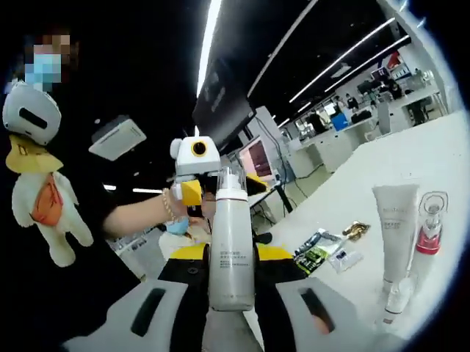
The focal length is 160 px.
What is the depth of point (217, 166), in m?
0.275
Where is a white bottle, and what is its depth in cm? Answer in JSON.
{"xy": [230, 265], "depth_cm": 8.5}
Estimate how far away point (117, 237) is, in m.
0.315
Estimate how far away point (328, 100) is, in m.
4.411
